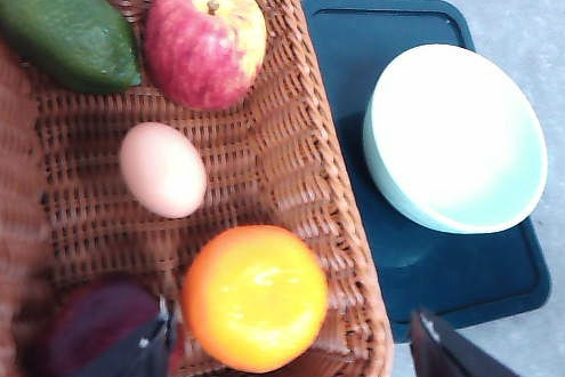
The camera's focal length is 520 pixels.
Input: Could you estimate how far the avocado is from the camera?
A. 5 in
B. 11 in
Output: B
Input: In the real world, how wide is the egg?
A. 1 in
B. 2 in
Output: B
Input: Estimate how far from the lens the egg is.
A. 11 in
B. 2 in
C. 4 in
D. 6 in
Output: A
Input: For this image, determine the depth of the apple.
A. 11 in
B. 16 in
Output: A
